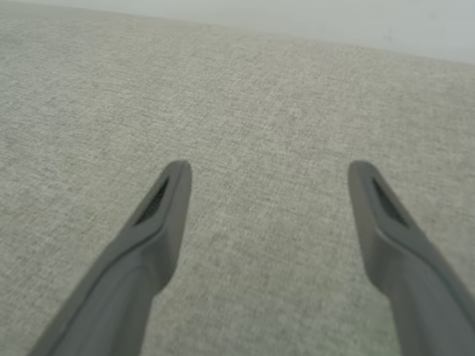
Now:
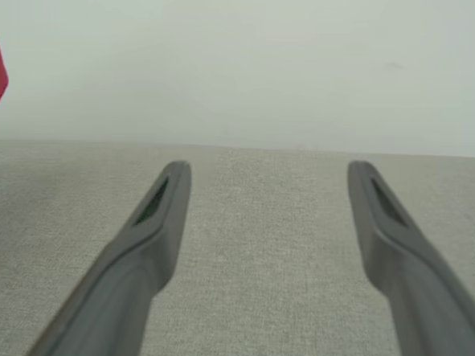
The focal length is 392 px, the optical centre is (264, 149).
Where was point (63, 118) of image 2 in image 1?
out of view
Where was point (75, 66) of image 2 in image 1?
out of view
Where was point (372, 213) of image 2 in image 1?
on the gripper
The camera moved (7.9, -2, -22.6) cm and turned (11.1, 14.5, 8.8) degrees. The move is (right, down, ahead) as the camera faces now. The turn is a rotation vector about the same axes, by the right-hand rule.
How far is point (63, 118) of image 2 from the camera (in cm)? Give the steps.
In image 1: out of view, so can't triangulate
Depth by eye ≈ 71.1 cm
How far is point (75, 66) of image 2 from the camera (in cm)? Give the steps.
In image 1: out of view, so can't triangulate
Depth by eye ≈ 66.4 cm
